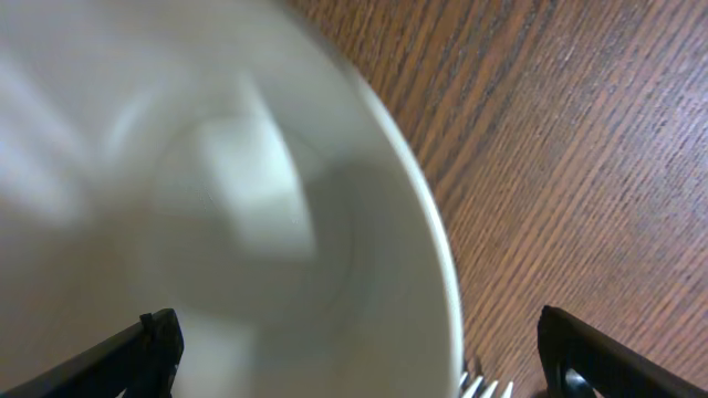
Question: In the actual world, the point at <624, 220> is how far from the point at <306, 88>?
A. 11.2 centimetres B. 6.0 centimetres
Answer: A. 11.2 centimetres

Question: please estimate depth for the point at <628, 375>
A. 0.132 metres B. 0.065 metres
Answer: B. 0.065 metres

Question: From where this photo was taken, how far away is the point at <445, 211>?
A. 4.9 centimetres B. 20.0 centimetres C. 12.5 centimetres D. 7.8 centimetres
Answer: C. 12.5 centimetres

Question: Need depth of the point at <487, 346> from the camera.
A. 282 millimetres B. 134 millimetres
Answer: B. 134 millimetres

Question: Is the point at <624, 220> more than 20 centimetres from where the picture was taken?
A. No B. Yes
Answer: A. No

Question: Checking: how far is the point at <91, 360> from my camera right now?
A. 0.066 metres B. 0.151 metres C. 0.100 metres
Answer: A. 0.066 metres

